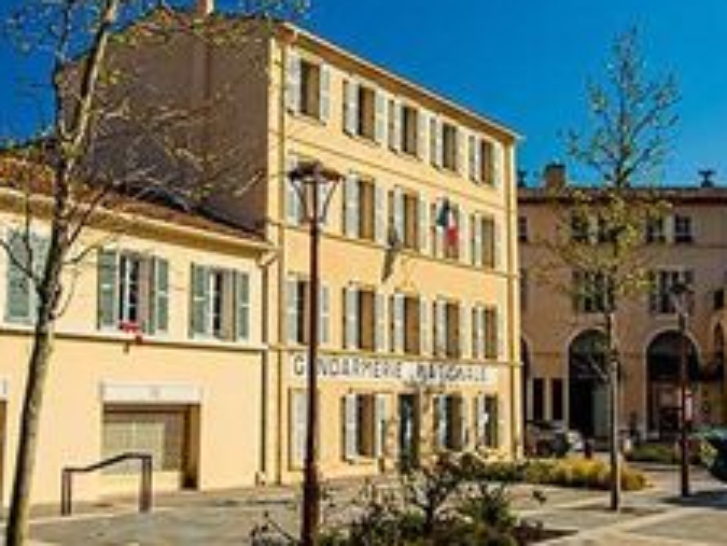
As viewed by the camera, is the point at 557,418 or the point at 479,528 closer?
the point at 479,528

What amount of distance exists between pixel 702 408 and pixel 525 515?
3184 centimetres

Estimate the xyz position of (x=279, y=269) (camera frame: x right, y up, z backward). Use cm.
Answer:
(-214, 6, -2603)

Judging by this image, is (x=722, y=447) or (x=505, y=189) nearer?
(x=722, y=447)

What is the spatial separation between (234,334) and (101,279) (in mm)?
4484

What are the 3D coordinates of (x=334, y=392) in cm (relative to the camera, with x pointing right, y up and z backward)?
(-79, -325, -2754)

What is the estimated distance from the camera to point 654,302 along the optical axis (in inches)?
1903

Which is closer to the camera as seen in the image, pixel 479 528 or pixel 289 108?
pixel 479 528

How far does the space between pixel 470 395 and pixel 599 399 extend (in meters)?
18.6

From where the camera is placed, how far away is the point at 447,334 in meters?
32.4

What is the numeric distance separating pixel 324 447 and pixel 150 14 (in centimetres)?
1896

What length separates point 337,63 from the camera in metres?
28.6

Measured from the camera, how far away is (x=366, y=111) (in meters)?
29.9

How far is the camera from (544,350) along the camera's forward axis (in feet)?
158

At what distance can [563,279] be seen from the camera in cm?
4642

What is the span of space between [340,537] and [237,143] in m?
15.1

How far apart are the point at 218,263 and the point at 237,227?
1.89 metres

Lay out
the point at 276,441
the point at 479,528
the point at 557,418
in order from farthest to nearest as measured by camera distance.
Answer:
the point at 557,418, the point at 276,441, the point at 479,528

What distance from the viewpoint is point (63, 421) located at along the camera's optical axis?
20.0 meters

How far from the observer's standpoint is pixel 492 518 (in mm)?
15533

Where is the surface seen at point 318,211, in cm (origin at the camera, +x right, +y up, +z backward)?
(-59, 79, -1334)

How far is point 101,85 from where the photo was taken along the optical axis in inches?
408

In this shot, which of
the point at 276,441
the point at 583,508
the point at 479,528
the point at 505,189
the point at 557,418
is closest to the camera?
the point at 479,528
